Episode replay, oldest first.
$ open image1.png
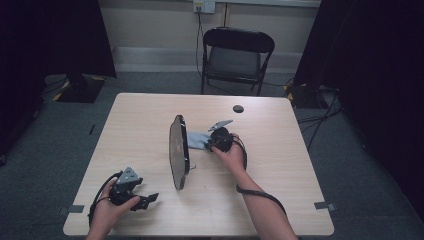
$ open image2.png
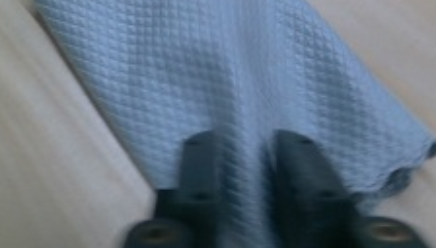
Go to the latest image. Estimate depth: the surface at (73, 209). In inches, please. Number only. 5
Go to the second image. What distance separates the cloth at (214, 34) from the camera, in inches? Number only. 5
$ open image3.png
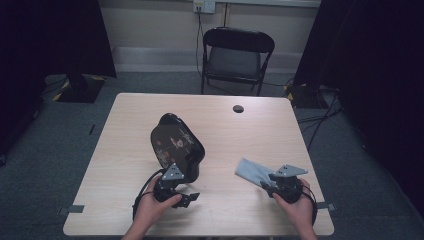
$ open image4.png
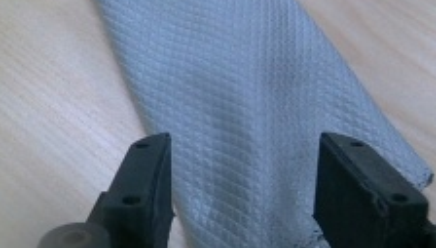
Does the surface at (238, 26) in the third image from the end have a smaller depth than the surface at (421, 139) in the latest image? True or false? true
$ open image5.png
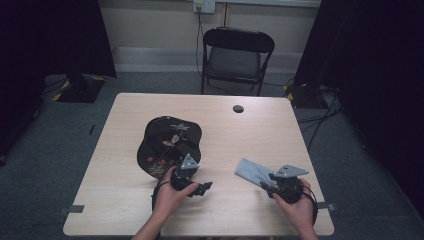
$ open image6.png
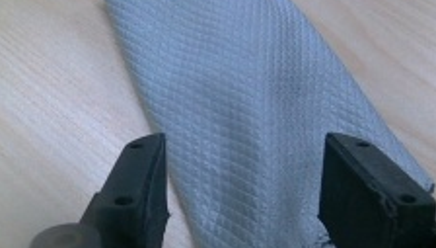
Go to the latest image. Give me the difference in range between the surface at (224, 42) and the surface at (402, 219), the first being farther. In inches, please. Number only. 3
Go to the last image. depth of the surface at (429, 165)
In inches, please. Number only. 6
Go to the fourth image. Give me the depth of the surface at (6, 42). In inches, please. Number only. 6
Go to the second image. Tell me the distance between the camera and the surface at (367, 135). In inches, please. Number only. 4
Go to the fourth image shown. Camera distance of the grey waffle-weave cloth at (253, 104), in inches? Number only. 5
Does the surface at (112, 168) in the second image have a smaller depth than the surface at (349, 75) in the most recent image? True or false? true
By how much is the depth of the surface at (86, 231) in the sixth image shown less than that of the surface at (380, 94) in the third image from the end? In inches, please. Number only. 4
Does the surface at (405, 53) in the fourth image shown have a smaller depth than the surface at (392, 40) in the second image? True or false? false
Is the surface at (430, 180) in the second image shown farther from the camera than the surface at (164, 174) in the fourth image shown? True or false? true
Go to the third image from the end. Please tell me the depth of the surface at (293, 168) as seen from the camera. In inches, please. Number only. 5
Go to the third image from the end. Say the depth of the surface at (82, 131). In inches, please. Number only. 5
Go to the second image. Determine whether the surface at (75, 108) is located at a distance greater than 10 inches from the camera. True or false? false
